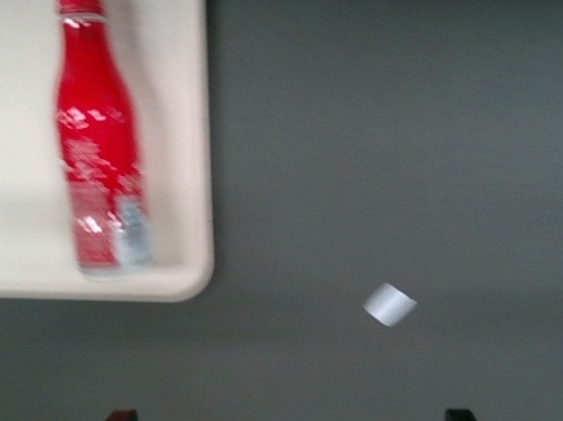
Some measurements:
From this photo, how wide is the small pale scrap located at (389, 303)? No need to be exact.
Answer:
31 mm
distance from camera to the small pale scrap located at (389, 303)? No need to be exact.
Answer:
405 mm
